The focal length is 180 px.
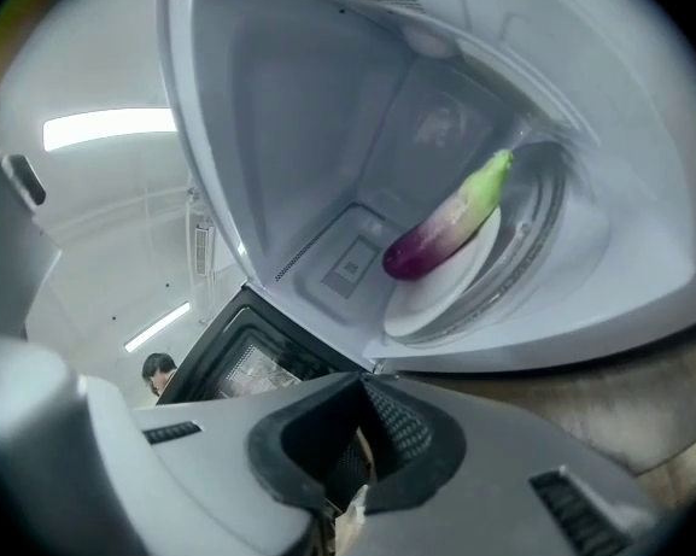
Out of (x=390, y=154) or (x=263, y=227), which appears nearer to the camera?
(x=263, y=227)

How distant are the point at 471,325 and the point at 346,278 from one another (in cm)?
23.4

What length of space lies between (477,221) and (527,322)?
0.231ft

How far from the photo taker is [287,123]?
105mm

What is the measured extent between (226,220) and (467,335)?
0.639 ft

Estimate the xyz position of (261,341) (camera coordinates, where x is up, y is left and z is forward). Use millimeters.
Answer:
(-89, 122, 236)

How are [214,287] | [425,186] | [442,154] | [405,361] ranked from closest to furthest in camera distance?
[405,361]
[442,154]
[425,186]
[214,287]

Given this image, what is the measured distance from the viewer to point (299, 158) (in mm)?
148

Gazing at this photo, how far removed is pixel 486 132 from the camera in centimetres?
16.9

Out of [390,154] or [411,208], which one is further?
[411,208]

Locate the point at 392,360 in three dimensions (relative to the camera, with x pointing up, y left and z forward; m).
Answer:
(-0.087, -0.047, 0.179)

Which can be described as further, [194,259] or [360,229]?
[194,259]

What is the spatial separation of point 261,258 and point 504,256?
0.22 m

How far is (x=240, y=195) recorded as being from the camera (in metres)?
0.11

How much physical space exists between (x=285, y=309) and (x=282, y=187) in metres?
0.16

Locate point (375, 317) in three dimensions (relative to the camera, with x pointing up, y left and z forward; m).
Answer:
(-0.061, -0.042, 0.271)

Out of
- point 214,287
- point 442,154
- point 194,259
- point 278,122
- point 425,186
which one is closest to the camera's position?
point 278,122

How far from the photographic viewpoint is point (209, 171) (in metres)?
0.09

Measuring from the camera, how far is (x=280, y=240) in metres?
0.21

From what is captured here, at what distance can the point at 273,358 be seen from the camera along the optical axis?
236 mm

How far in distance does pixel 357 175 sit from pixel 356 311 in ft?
0.78

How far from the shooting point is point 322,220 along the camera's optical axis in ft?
0.94

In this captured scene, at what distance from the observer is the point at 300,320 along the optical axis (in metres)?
0.25
